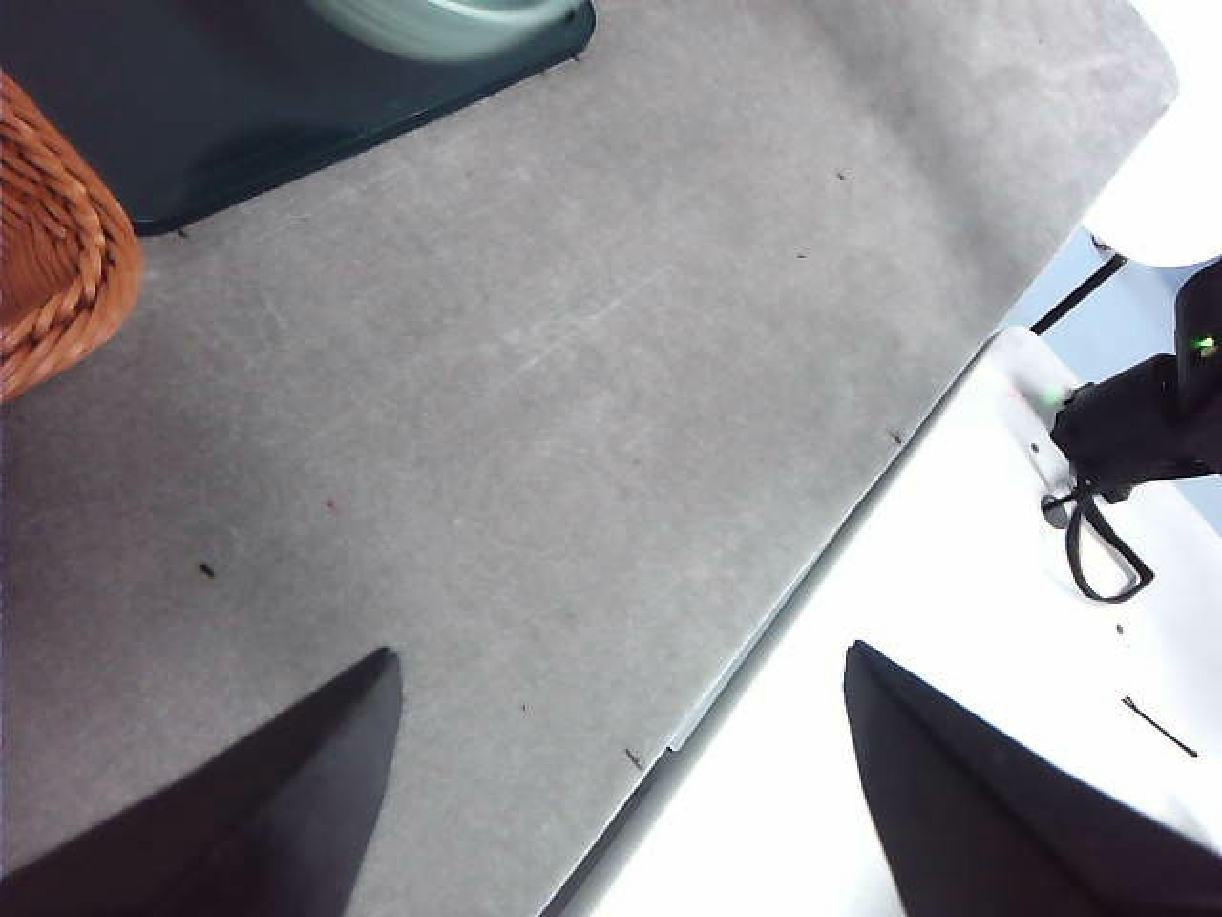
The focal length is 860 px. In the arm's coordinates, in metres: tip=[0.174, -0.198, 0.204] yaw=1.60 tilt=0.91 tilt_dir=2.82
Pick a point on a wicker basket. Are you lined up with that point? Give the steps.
Wicker basket: pixel (69, 249)
Going straight down, the gripper lands at: (389, 802)
Offset right in the image: about -0.113 m
Offset up in the image: about 0.127 m
Image right, in the arm's axes = (cos(yaw), sin(yaw)) = (cos(1.60), sin(1.60)) = (-0.029, 1.000)
Image up, in the arm's axes = (-sin(yaw), cos(yaw)) = (-1.000, -0.029)
Move = offset right * image right + offset up * image up = -0.113 * (-0.029, 1.000) + 0.127 * (-1.000, -0.029) = (-0.124, -0.117) m
Target = tip + move = (0.174, -0.198) + (-0.124, -0.117) = (0.050, -0.315) m
Length of the move = sqrt((-0.124)^2 + (-0.117)^2) = 0.170 m
Lined up (within 0.02 m)? 0.170 >= 0.02, so no
